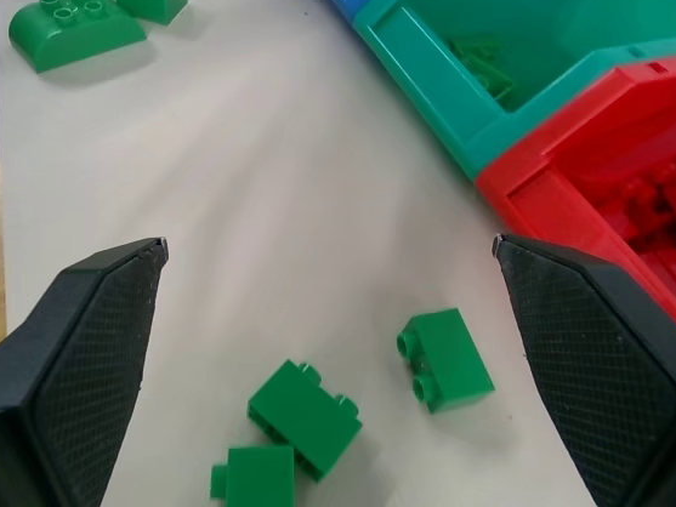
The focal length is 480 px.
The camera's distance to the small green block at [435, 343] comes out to 16 centimeters.
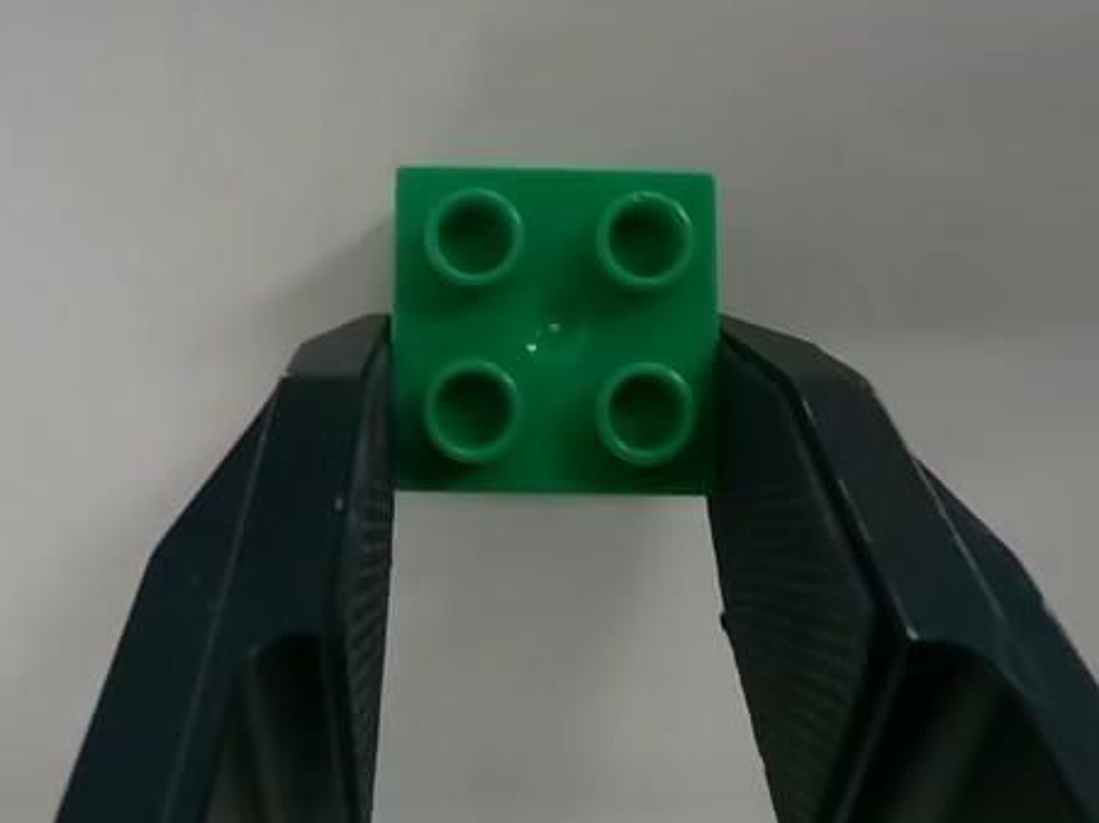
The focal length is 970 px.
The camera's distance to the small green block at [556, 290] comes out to 9 centimeters.
